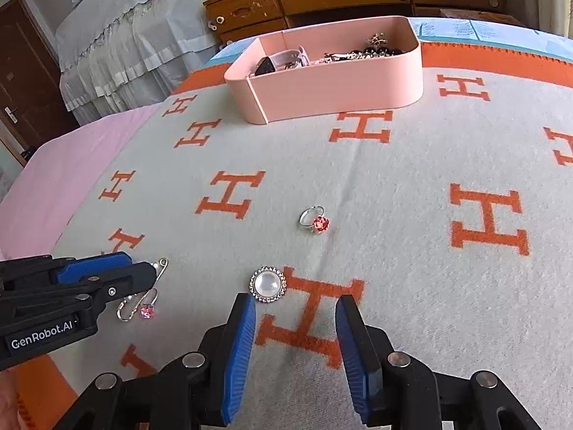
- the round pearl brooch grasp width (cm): 2.0
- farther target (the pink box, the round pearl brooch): pink box
